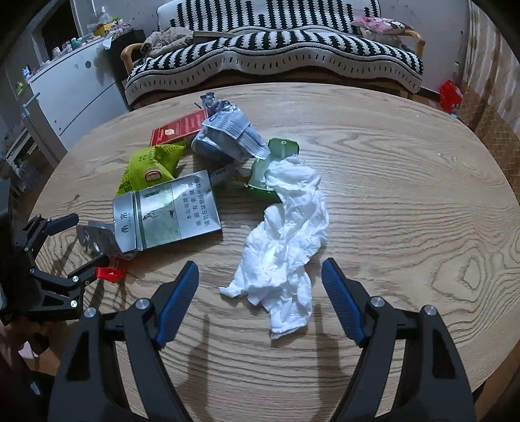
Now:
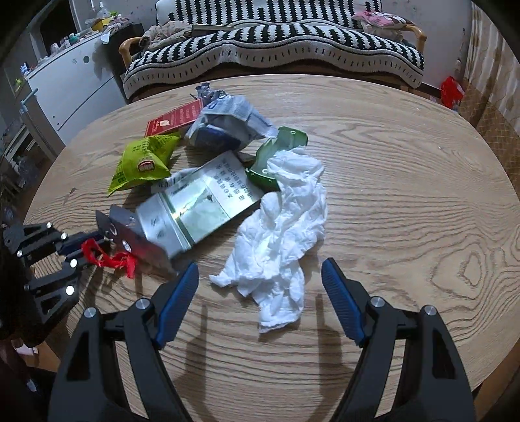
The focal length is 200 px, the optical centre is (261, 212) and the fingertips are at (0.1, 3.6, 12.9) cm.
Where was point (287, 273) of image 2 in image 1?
[294, 279]
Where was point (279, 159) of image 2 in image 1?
[276, 171]
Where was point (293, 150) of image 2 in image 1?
[287, 159]
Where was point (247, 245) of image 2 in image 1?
[254, 255]
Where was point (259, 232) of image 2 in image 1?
[265, 242]
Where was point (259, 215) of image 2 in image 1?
[264, 226]
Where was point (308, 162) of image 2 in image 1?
[304, 171]
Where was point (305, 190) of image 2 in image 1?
[304, 199]
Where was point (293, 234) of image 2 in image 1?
[297, 242]
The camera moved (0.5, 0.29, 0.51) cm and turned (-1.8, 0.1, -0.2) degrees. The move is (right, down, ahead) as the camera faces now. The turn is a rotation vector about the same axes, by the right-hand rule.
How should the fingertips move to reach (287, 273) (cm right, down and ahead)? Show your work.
In image 1: (294, 279)
Lens distortion: small
With the camera's turn undone = (294, 279) rotated by (1.8, -0.1, 0.2) degrees = (293, 272)
Disparity in x = 293 - 287 = 6 px, too small to triangulate
Depth: about 12.2 cm
Right of the camera: about 1.7 cm
Down from the camera: about 3.9 cm
Offset = (right, down, depth) - fingertips = (1.7, 3.9, 12.2) - (0.1, 3.6, 12.9) = (1.6, 0.3, -0.7) cm
Is that point where the fingertips would close? yes
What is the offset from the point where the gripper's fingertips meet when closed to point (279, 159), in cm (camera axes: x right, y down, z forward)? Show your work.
In image 1: (276, 171)
Lens distortion: small
With the camera's turn undone = (276, 171) rotated by (1.8, -0.1, 0.2) degrees = (276, 164)
Disparity in y = 164 - 159 = 5 px, too small to triangulate
Depth: about 15.6 cm
Right of the camera = (x - centre x) * depth / focal length = (279 - 261) * 15.6 / 200 = 1.4 cm
Down from the camera = (y - centre y) * depth / focal length = (159 - 212) * 15.6 / 200 = -4.1 cm
Offset = (right, down, depth) - fingertips = (1.4, -4.1, 15.6) - (0.1, 3.6, 12.9) = (1.3, -7.7, 2.7) cm
Is that point where the fingertips would close? no
